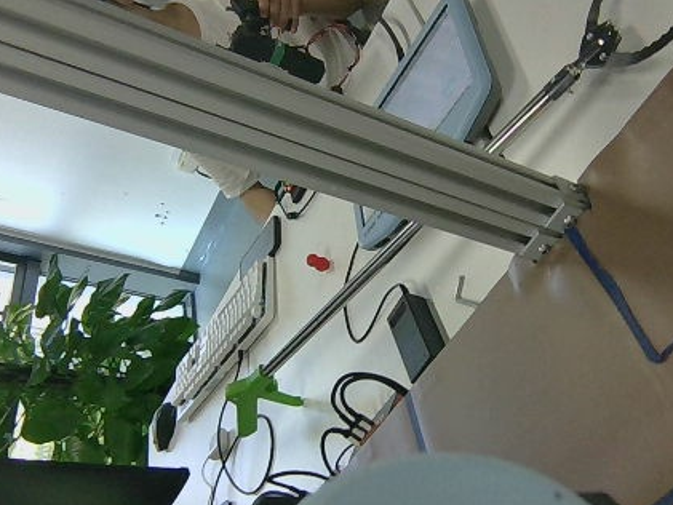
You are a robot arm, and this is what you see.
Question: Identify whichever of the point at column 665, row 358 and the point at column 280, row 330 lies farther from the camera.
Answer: the point at column 280, row 330

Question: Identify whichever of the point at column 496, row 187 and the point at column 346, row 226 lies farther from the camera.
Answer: the point at column 346, row 226

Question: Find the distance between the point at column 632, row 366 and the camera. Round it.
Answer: 0.49 meters

